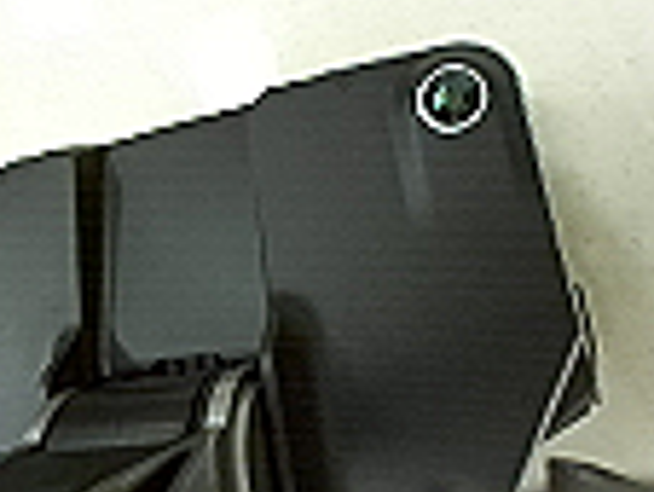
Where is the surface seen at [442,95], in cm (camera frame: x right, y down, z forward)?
(9.0, -11.8, 41.1)

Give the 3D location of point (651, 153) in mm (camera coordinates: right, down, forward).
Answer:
(384, -111, 638)

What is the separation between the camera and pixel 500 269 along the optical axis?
1.304ft

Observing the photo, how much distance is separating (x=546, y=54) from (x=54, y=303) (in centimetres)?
62.9

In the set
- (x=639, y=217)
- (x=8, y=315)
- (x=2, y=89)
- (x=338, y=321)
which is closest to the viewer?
(x=338, y=321)

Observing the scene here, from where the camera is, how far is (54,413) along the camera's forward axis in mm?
380

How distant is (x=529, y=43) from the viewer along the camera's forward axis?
0.66m

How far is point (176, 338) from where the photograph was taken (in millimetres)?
476

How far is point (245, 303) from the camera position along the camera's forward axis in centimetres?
46.1

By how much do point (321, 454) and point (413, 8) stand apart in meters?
0.56

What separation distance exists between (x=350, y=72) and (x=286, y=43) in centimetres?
34.5

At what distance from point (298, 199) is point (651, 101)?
0.48 meters

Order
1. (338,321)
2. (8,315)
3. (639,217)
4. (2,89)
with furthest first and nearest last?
(2,89) > (639,217) > (8,315) > (338,321)

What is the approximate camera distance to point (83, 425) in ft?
1.19

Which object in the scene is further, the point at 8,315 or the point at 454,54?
the point at 8,315

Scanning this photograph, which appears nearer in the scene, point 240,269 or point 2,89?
point 240,269

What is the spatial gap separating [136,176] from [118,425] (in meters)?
0.26

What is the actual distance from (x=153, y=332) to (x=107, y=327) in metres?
0.05

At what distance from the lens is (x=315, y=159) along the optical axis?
0.43m

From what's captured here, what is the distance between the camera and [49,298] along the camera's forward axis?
489 millimetres

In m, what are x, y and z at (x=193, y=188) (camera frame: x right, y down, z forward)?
(-0.130, -0.057, 0.503)

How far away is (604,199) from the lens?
64.9cm
